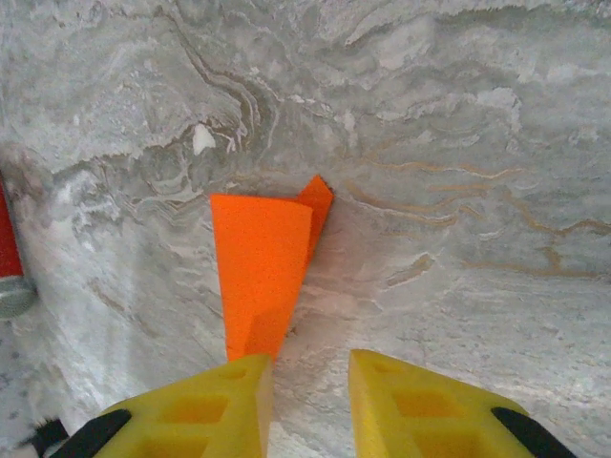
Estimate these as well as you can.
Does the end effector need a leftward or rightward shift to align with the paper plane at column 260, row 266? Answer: left
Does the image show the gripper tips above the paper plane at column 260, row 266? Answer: no
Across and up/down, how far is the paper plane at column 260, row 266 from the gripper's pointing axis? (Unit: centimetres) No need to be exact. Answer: 2 cm to the left, 3 cm down
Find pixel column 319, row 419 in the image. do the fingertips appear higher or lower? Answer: higher
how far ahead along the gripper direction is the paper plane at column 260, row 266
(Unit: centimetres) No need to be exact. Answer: 10 cm
